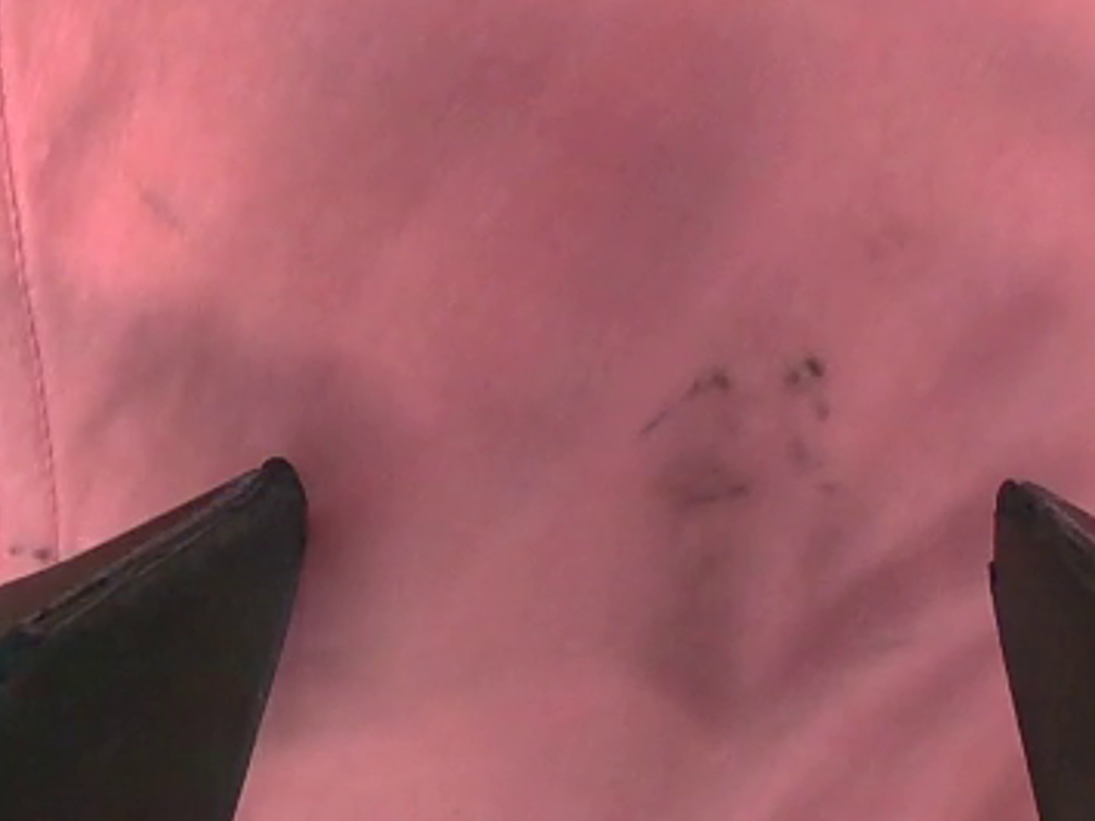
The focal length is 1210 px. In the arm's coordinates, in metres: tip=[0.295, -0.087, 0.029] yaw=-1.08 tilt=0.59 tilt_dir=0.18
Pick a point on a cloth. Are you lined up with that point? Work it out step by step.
Cloth: at (670, 97)
Where the gripper would land: (623, 452)
Gap right in the image ≈ 0.006 m
Gap up in the image ≈ 0.048 m
Image right, in the arm's axes = (cos(yaw), sin(yaw)) = (cos(-1.08), sin(-1.08)) = (0.471, -0.882)
Image up, in the arm's axes = (-sin(yaw), cos(yaw)) = (0.882, 0.471)
Move = gap right × image right + gap up × image up = 0.006 × (0.471, -0.882) + 0.048 × (0.882, 0.471) = (0.045, 0.017) m
Target = tip + move = (0.295, -0.087) + (0.045, 0.017) = (0.340, -0.070) m
Distance to move = √(0.045² + 0.017²) = 0.048 m
Lined up (within 0.02 m)? 0.048 ≥ 0.02, so no
